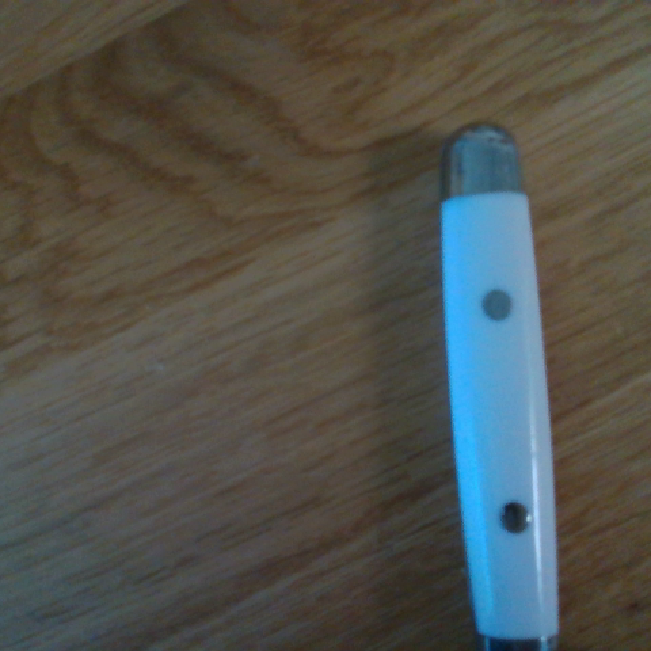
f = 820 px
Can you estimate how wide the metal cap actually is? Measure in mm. 12 millimetres
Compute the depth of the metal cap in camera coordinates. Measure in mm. 143 millimetres
